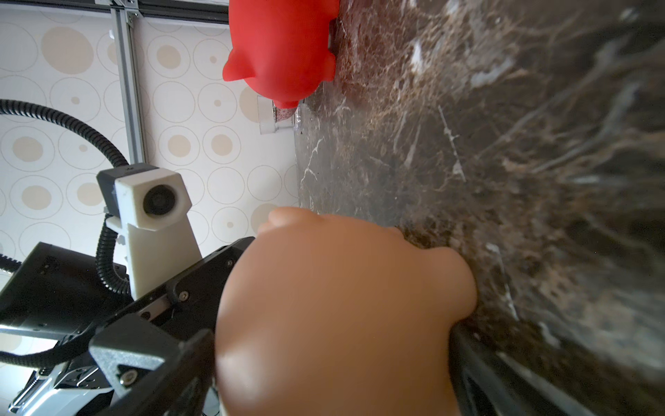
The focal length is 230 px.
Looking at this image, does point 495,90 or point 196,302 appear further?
point 196,302

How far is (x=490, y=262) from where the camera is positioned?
0.085m

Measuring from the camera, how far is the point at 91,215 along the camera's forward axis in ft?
2.092

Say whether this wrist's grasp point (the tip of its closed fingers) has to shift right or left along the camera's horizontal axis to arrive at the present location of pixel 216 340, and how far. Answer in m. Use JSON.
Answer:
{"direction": "left", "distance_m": 0.045}

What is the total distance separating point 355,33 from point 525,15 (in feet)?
0.487

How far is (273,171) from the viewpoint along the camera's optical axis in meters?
0.735

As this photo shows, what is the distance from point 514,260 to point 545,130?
3.8cm

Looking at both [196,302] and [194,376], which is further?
[196,302]

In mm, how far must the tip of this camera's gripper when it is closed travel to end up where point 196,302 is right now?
129

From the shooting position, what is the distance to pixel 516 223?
0.245 ft

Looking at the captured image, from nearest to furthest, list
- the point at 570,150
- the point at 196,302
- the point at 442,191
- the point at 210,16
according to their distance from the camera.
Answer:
the point at 570,150
the point at 442,191
the point at 196,302
the point at 210,16

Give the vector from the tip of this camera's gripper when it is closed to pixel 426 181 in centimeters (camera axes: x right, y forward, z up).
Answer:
(4.7, 2.2, 6.2)

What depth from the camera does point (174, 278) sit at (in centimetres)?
16.9

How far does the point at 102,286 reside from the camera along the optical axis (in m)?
0.186

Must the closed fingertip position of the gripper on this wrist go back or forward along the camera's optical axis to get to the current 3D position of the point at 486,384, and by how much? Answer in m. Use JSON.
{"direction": "back", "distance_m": 0.023}

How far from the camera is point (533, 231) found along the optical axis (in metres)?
0.070

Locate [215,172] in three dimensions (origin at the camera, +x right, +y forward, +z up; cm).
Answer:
(-34.6, 69.4, 9.5)

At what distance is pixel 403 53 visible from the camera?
0.127 meters

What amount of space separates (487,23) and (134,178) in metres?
0.190

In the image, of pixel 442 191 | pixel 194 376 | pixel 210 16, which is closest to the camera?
pixel 194 376

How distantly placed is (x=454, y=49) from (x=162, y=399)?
150 millimetres

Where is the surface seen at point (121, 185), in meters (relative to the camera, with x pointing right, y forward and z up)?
(-0.124, 0.137, 0.011)

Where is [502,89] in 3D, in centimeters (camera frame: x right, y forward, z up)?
(5.6, 7.6, 3.6)

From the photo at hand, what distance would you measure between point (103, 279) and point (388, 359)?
0.222 metres

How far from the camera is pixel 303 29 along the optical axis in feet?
0.698

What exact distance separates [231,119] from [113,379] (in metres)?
0.682

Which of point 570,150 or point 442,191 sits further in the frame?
point 442,191
